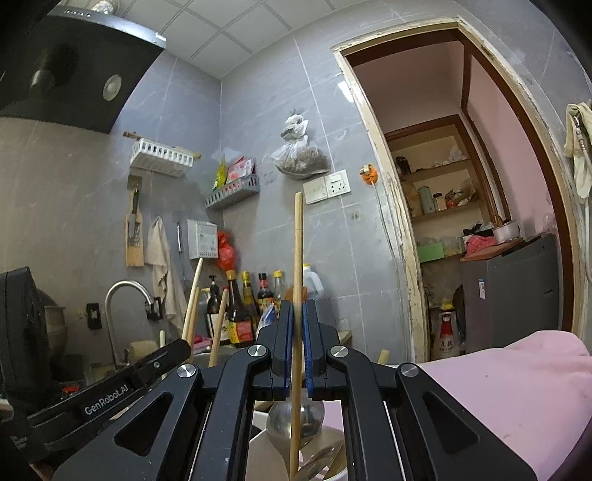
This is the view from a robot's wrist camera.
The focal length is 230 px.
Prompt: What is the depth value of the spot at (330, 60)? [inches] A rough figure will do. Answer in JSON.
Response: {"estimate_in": 31}

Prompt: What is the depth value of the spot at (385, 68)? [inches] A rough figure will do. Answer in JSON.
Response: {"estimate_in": 50}

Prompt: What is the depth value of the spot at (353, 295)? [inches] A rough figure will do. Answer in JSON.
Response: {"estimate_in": 29}

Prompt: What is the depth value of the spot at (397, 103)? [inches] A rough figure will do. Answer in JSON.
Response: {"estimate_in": 67}

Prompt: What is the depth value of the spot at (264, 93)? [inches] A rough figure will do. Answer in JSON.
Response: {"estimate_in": 39}

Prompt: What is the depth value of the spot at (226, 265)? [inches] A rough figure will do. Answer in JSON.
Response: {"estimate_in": 37}

